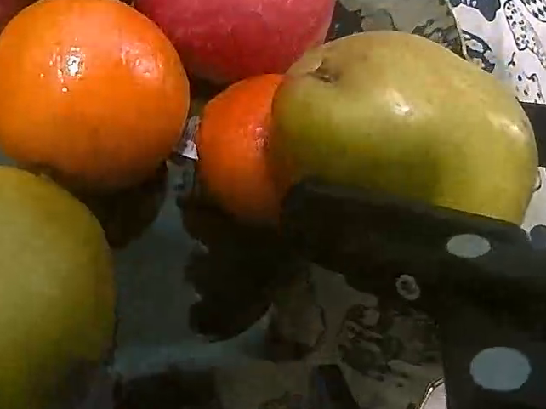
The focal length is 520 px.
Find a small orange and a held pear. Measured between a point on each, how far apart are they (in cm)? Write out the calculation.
Small orange: at (239, 147), depth: about 14.3 cm
Held pear: at (402, 127), depth: about 9.9 cm
Difference across the image: about 3.1 cm
Depth difference = 14.3 - 9.9 = 4.4 cm
Distance = sqrt(difference across the image^2 + depth difference^2) = sqrt(3.1^2 + 4.4^2) = 5.4 cm
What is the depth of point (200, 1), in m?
0.144
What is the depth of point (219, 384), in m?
0.170
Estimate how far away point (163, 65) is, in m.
0.143
